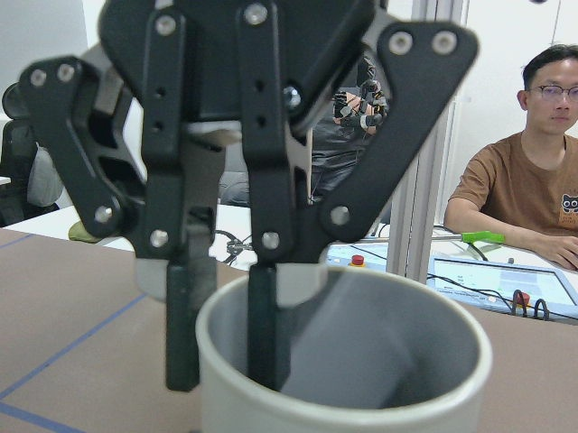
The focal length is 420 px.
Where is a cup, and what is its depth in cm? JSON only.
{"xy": [390, 358], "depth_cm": 15.3}
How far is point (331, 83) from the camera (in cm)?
11.4
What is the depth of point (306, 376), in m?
0.16
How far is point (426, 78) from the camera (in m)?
0.10
